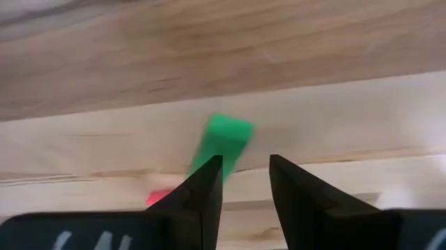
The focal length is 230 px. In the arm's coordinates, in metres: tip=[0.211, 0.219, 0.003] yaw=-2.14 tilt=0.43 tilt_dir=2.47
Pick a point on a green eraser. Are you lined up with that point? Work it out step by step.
Green eraser: at (223, 144)
Spot straight below the gripper: (248, 144)
Offset right in the picture ≈ -0.014 m
Offset up in the picture ≈ -0.001 m
Picture right, in the arm's axes = (cos(yaw), sin(yaw)) = (cos(-2.14), sin(-2.14)) = (-0.539, -0.842)
Picture up, in the arm's axes = (-sin(yaw), cos(yaw)) = (0.842, -0.539)
Move = offset right × picture right + offset up × picture up = -0.014 × (-0.539, -0.842) + (-0.001) × (0.842, -0.539) = (0.007, 0.012) m
Target = tip + move = (0.211, 0.219) + (0.007, 0.012) = (0.218, 0.231) m
Distance to move = √(0.007² + 0.012²) = 0.014 m
Lined up (within 0.02 m)? 0.014 < 0.02, so yes
